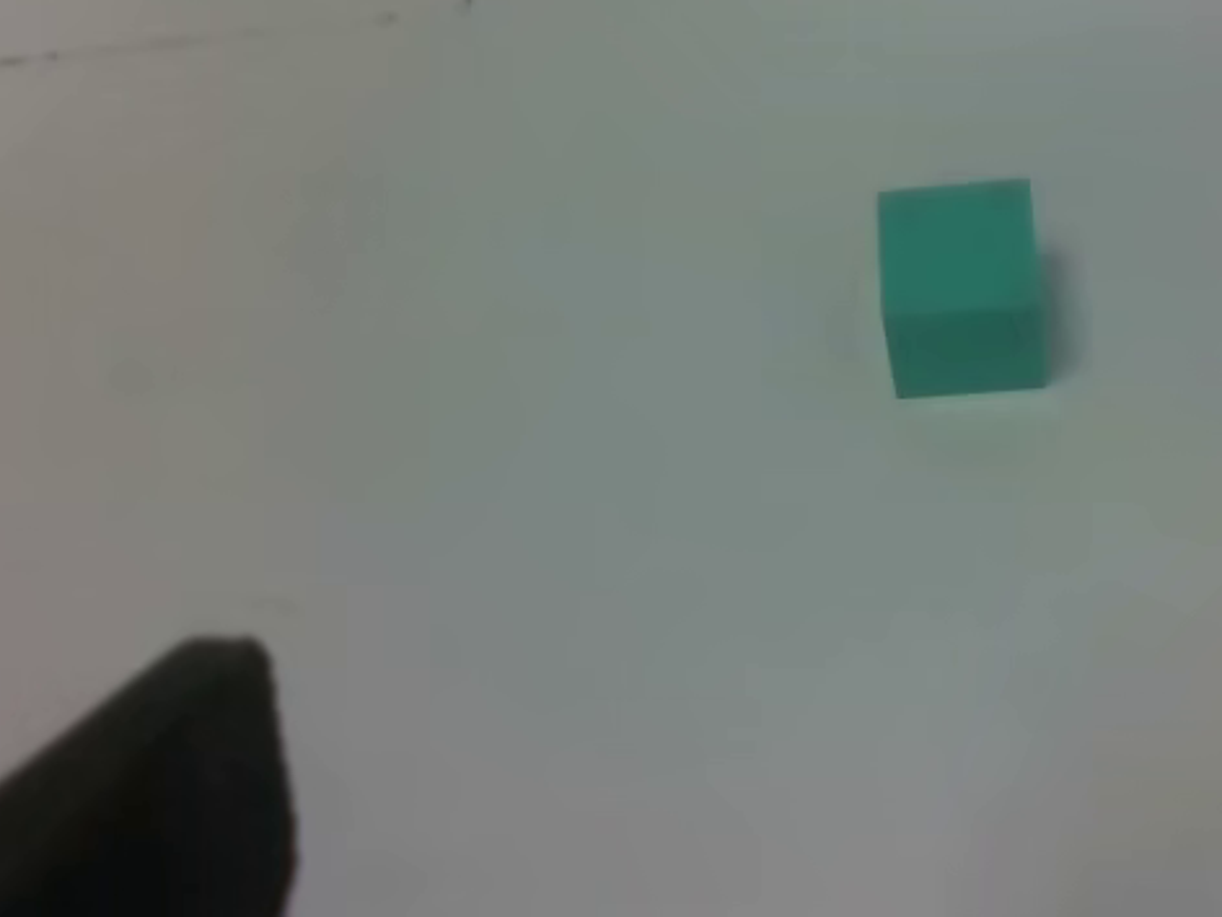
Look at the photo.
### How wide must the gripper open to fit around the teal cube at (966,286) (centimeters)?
About 4.1 centimeters.

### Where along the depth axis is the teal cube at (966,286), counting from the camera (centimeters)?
About 39.1 centimeters.

